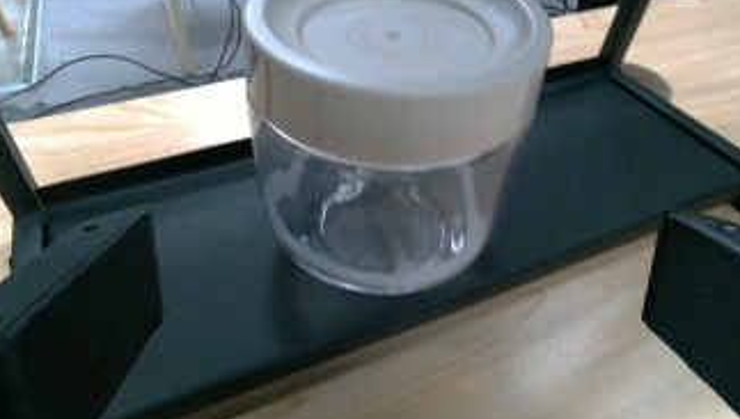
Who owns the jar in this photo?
Can't tell from the photo
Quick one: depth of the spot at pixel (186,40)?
1.451 m
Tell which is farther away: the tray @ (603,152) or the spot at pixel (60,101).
the spot at pixel (60,101)
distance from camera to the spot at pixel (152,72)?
1.458 m
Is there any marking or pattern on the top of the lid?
Yes, it has faint concentric circles around a small dot in the middle.
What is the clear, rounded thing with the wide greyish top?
A glass jar with a lid
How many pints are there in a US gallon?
8 pints
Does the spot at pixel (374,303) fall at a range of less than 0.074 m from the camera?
no
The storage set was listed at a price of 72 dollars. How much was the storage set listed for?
72 dollars
